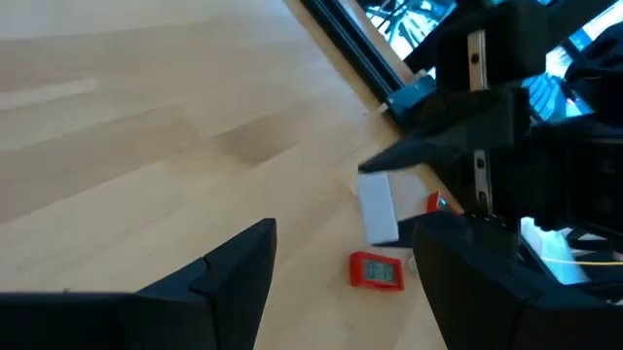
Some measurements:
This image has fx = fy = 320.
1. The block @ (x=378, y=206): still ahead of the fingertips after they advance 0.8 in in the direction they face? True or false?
True
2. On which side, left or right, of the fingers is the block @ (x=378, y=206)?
right
